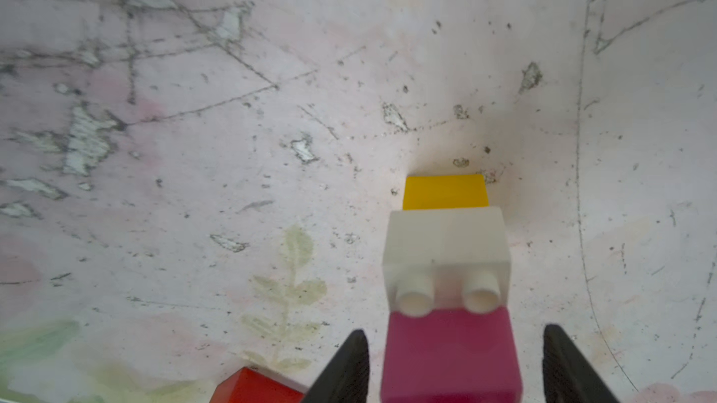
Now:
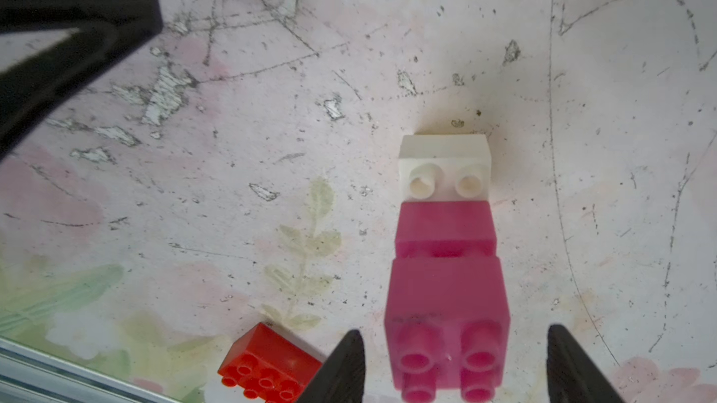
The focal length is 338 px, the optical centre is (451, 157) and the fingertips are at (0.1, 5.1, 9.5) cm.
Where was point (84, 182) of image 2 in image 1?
[9, 239]
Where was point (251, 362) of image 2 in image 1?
out of view
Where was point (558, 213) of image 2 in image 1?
[581, 254]
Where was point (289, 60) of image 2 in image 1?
[240, 94]
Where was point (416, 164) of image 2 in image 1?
[408, 270]
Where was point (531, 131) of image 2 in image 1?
[552, 169]
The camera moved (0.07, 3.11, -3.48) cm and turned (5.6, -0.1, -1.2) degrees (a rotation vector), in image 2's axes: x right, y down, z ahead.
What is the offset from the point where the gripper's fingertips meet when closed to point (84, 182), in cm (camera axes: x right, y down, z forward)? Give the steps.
In image 1: (9, 239)
Lens distortion: small
With the camera's turn undone = (9, 239) rotated by (-5.6, 0.1, 1.2) degrees = (-4, 265)
Shift in x = -4 - 84 = -88 px
Pixels from centre = -4 - 451 = -455 px
Depth = (focal length * move right - pixels from centre * move ahead) / shift = (338 * 0.07 - (-455) * (-3.48)) / (-88) = (23.66 - 1583.4) / (-88) = -1559.74 / (-88) = 17.7 cm
Right of the camera = (x - centre x) * depth / focal length = (84 - 451) * 17.7 / 338 = -19.2 cm
Down from the camera = (y - centre y) * depth / focal length = (182 - 157) * 17.7 / 338 = 1.3 cm
From the fingertips = (right, down, depth) - fingertips = (-19.2, 1.3, 17.7) - (0.1, 5.1, 9.5) = (-19.3, -3.8, 8.2) cm
Between the fingers? no
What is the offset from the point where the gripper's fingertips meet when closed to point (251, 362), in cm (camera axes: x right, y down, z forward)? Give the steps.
In image 1: out of view, so can't triangulate
Estimated depth: about 21.2 cm
Right of the camera: about -12.6 cm
Down from the camera: about 12.1 cm
From the fingertips = (right, down, depth) - fingertips = (-12.6, 12.1, 21.2) - (0.1, 5.1, 9.5) = (-12.7, 7.0, 11.7) cm
Between the fingers? no
